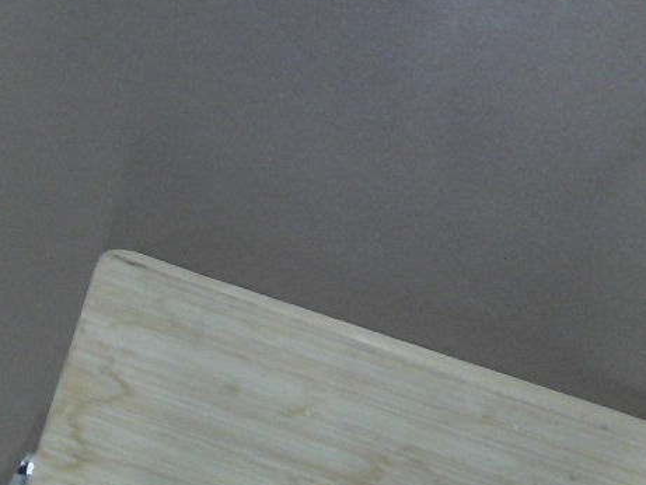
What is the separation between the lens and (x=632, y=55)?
19.1cm

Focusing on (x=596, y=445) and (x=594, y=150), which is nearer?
(x=596, y=445)

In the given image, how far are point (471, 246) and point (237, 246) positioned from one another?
0.069 meters

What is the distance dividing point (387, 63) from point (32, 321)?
129 mm

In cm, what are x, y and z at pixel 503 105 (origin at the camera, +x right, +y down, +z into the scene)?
(5.3, -4.0, 19.1)

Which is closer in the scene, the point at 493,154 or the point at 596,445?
the point at 596,445

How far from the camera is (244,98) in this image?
0.192 meters

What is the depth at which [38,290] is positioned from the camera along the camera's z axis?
7.54 inches

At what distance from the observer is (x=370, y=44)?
0.192 metres

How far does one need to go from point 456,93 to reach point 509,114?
0.017m

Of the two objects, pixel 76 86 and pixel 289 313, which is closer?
pixel 289 313

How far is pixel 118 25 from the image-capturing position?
7.61 inches

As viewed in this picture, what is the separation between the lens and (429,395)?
169mm

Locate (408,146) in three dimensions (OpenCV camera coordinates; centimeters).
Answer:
(2.5, -2.8, 19.1)

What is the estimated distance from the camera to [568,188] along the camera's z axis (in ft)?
0.623

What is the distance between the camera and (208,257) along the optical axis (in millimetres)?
190

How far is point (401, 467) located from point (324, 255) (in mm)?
63

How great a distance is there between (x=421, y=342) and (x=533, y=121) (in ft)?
0.238

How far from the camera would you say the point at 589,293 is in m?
0.189

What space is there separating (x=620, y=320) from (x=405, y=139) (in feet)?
0.270

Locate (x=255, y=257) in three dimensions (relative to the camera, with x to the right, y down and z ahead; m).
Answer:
(-0.020, 0.004, 0.190)
